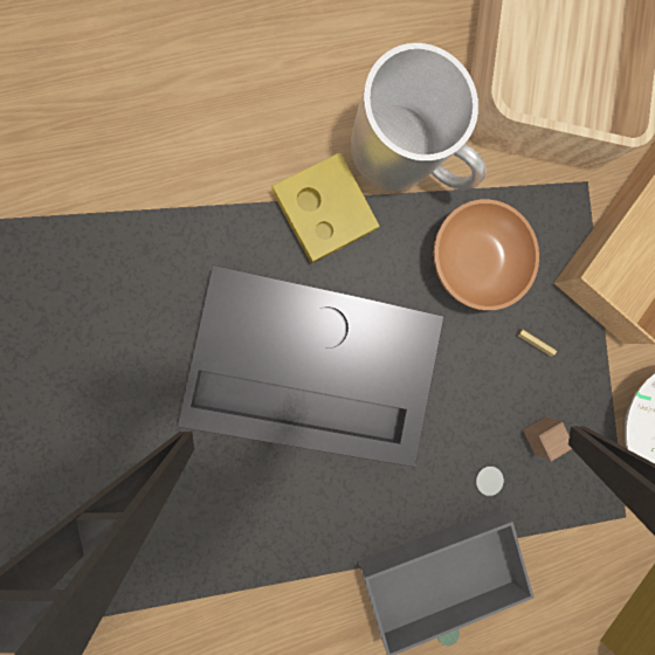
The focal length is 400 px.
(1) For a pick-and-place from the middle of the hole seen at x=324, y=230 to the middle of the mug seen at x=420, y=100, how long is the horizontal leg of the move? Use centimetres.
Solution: 9.6
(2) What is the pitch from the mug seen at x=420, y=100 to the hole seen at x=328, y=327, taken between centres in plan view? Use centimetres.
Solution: 16.2
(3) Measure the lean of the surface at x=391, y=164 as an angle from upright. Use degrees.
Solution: 2
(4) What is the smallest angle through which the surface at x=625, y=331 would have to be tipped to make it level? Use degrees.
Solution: 90
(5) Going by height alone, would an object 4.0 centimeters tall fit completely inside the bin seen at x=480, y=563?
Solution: No
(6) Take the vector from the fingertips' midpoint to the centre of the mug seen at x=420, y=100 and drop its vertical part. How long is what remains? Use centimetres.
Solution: 19.7
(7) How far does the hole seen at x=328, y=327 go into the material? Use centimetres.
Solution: 0.7
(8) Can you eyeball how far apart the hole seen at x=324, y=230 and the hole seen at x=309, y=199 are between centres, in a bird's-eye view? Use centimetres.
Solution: 2.7
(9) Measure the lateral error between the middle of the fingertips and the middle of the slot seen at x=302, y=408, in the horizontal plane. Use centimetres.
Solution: 3.0
